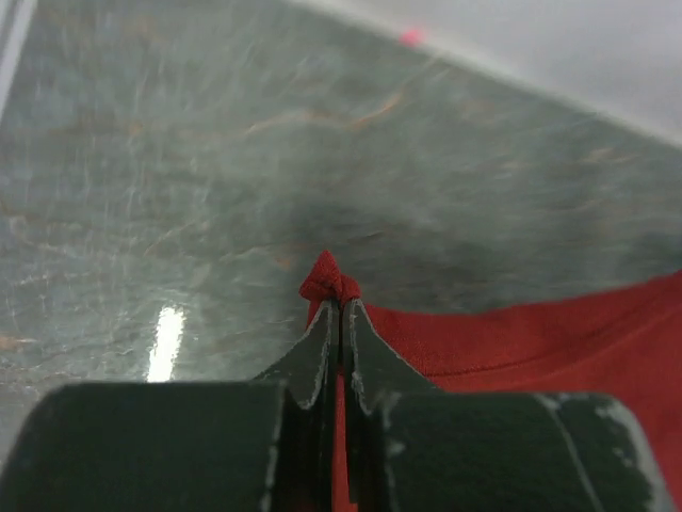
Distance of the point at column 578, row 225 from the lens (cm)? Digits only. 50.5
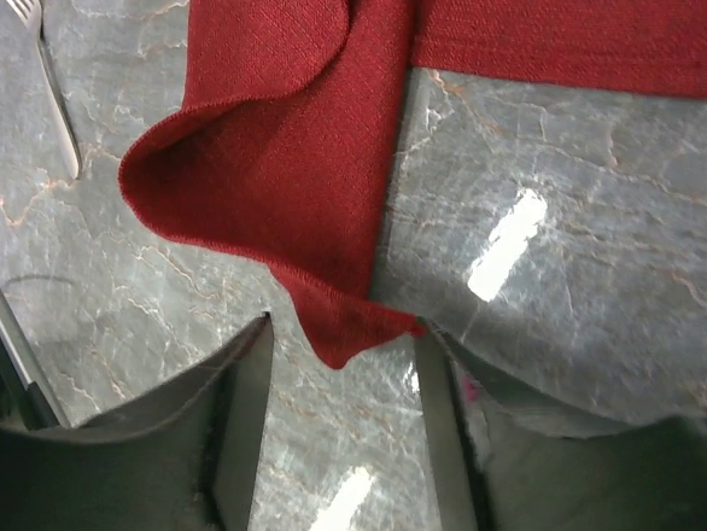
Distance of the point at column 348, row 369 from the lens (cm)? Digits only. 17.8
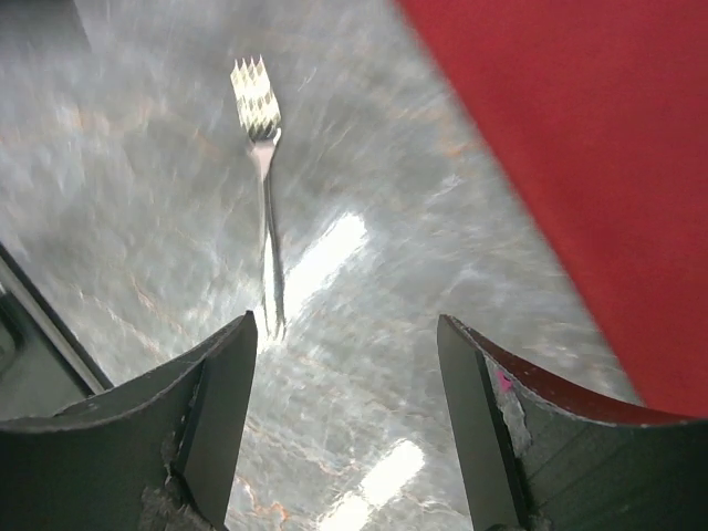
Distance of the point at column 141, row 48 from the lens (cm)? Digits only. 34.2
